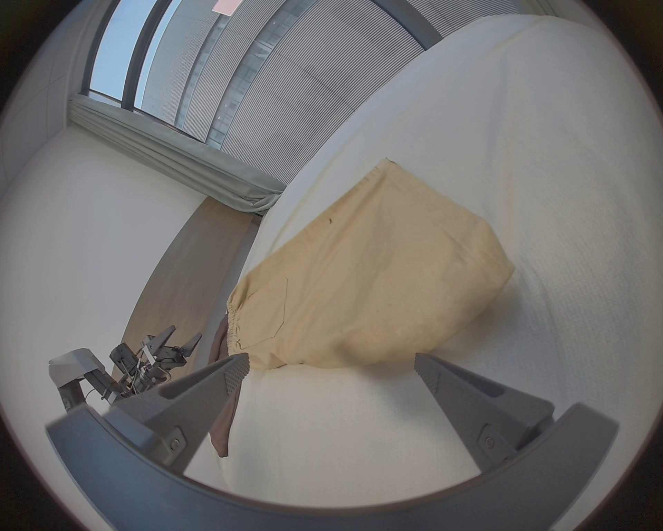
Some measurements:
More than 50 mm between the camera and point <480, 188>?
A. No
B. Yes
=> B
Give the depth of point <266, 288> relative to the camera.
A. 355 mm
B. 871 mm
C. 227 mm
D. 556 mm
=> A
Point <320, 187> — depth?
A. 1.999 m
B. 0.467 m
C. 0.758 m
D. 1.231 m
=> B
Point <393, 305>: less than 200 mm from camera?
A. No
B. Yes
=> B
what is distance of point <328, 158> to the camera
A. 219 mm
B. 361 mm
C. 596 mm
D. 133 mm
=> C
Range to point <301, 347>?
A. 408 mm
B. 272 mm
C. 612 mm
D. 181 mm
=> D
